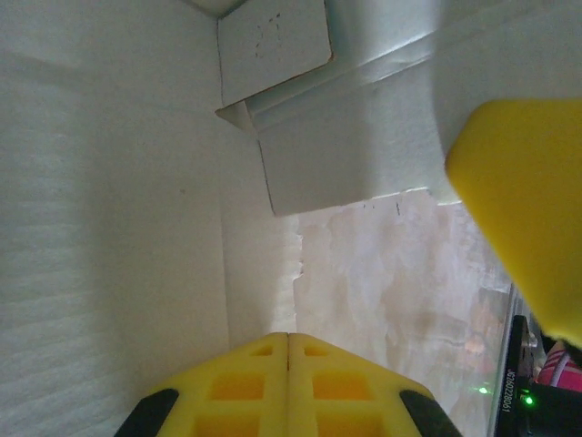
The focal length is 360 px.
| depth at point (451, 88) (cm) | 7 |
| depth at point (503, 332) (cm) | 33 |
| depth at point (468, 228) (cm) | 27 |
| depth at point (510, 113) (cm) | 6 |
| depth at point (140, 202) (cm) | 8 |
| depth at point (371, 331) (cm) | 15 |
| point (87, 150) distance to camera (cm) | 7 |
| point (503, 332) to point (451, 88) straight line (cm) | 35 |
